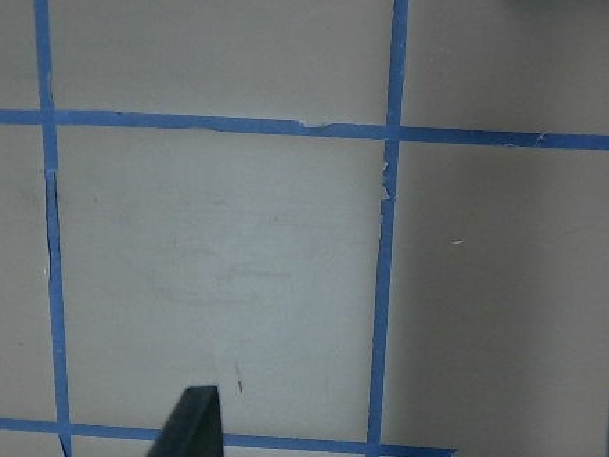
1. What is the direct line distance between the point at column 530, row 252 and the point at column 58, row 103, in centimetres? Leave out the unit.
34.4
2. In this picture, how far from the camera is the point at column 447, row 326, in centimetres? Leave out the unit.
46.0
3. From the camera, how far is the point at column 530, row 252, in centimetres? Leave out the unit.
44.2
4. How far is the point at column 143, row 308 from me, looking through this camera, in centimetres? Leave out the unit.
48.8
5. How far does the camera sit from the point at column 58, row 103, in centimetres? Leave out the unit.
46.6
